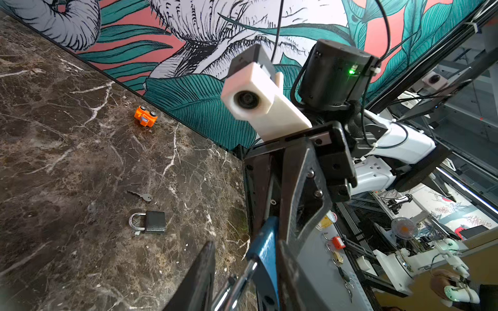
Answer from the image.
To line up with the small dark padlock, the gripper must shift left.
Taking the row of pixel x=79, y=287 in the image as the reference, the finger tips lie above it.
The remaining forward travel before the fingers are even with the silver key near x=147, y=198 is 17.4 cm.
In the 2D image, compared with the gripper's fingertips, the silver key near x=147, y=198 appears higher.
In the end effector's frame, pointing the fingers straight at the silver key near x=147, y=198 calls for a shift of 16.1 cm to the left and 11.5 cm down.
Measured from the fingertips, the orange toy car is 39.1 cm away.
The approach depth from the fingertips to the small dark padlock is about 14.2 cm.
